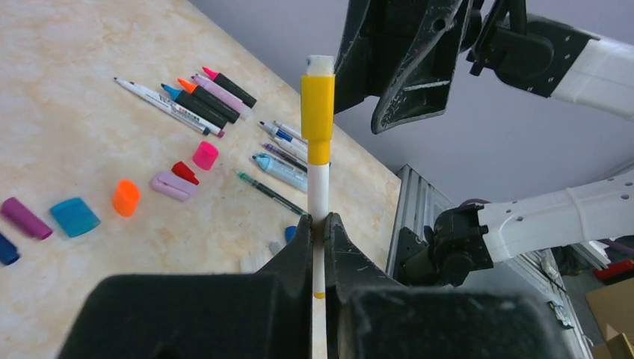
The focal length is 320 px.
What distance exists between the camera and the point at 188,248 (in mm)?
340

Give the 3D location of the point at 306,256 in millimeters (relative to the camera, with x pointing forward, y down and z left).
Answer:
(95, 23, 5)

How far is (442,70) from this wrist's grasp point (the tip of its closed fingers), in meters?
0.157

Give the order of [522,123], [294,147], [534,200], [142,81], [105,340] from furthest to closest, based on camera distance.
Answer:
[522,123] → [294,147] → [142,81] → [534,200] → [105,340]

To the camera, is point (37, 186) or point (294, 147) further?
point (294, 147)

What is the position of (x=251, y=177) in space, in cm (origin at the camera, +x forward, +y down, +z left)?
(44.6, -0.3, 9.7)

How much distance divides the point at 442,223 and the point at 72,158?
17.68 inches

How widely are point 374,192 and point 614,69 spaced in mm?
394

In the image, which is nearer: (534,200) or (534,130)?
(534,200)

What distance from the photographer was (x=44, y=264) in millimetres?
261

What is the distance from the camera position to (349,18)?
24.2 cm

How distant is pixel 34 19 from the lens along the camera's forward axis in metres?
0.395

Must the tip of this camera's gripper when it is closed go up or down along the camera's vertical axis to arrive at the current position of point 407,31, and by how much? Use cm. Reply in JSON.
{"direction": "up", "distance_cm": 13.3}

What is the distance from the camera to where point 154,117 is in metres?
0.414

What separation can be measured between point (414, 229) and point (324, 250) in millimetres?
553

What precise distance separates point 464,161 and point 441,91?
532mm

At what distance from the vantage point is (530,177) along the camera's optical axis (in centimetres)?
69.6

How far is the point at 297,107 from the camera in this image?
2.081ft

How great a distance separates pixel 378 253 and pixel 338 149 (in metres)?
0.218

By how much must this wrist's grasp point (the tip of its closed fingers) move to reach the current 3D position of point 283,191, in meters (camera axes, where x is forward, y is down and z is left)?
(0.326, -0.002, 0.057)

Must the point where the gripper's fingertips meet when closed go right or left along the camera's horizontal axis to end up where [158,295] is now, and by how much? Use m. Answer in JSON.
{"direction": "left", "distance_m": 0.017}

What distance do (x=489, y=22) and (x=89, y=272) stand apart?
410mm

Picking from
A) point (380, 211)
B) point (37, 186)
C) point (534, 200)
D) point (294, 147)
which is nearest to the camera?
point (37, 186)

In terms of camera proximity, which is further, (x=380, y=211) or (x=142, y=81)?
(x=380, y=211)

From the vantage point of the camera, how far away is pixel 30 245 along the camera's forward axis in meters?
0.262

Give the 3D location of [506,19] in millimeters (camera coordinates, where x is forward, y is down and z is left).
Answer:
(282, -141, -163)

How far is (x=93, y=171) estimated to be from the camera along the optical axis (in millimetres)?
327
